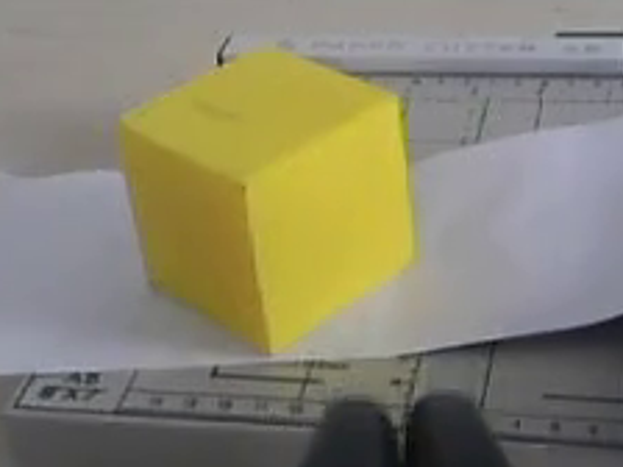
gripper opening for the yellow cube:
9 centimeters.
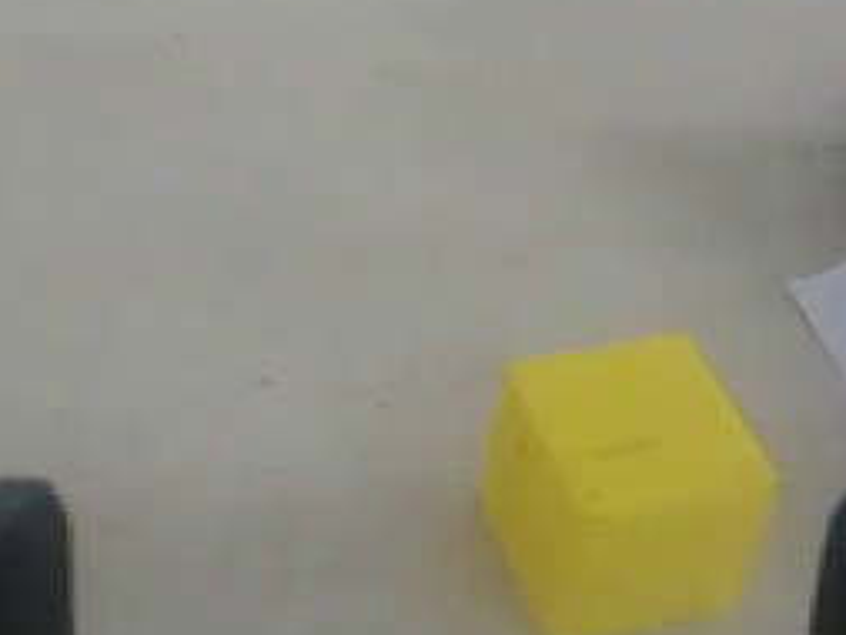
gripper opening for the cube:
9 centimeters.
